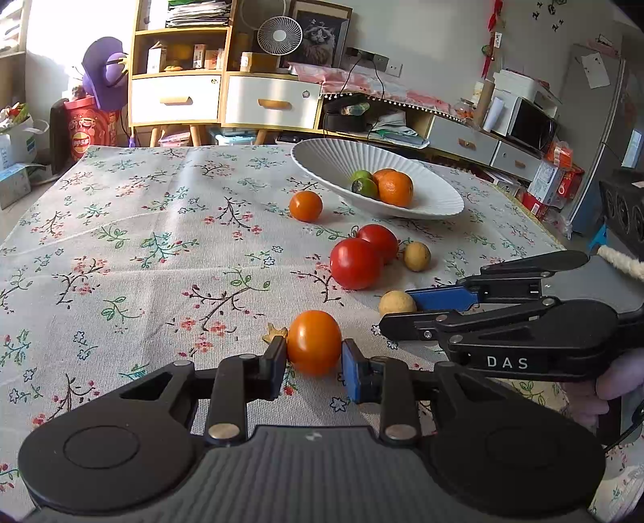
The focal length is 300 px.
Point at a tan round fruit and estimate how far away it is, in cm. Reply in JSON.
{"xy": [417, 253], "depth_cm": 24.0}
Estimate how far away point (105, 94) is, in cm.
80.6
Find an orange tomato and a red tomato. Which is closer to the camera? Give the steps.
Orange tomato: at (314, 342), depth ≈ 14.2 cm
Red tomato: at (356, 262), depth ≈ 20.7 cm
Comparison: 14.2 < 20.7
Closer to the camera: orange tomato
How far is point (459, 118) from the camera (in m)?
1.17
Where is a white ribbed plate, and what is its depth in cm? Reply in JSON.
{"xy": [327, 160], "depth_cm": 35.6}
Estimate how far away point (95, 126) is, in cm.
88.0
